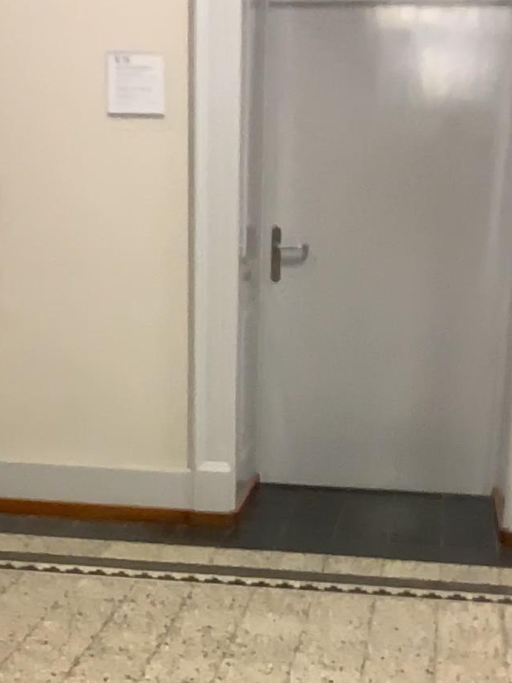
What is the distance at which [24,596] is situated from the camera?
4042mm

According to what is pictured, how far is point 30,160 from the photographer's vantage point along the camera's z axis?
191 inches

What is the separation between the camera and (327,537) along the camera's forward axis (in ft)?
15.6

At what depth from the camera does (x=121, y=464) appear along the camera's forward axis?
4.94 metres

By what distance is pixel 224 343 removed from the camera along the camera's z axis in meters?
4.85

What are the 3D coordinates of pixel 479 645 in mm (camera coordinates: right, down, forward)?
(656, 892, 3708)

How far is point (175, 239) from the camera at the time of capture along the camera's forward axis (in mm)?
4815

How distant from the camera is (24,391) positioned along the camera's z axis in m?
4.97

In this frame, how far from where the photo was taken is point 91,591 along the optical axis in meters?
4.12

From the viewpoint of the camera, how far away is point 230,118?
4.72 m
